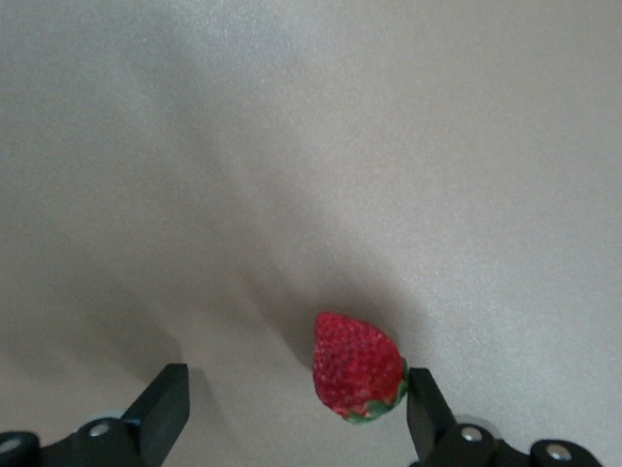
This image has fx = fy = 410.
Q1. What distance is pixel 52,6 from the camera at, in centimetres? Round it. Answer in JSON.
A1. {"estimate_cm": 13}

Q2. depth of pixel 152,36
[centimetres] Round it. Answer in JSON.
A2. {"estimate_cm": 13}

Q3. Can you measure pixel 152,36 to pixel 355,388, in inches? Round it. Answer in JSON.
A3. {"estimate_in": 5}

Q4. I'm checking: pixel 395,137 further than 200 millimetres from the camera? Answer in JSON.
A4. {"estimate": false}

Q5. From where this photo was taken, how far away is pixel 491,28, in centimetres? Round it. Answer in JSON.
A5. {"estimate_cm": 13}

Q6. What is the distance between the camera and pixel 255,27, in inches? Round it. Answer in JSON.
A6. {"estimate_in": 5}

